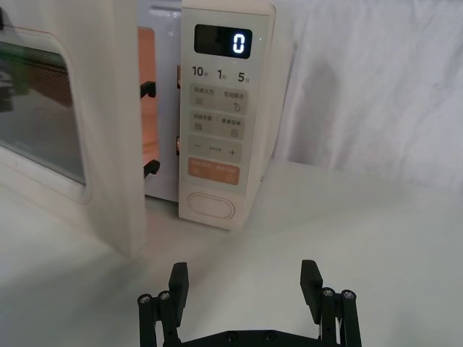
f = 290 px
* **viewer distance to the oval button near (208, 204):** 33.7 centimetres
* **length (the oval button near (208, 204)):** 5.7 centimetres
